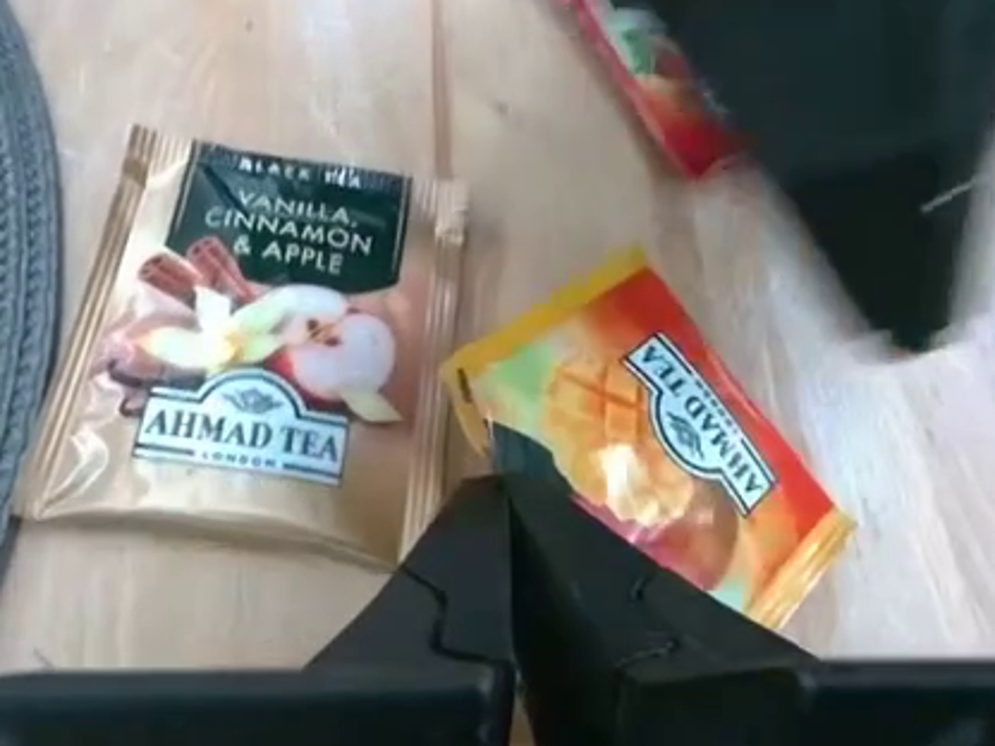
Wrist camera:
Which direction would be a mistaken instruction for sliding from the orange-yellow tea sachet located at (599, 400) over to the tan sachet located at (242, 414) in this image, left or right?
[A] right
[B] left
A
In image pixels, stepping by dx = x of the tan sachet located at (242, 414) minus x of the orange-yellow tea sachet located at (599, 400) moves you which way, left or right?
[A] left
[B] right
A
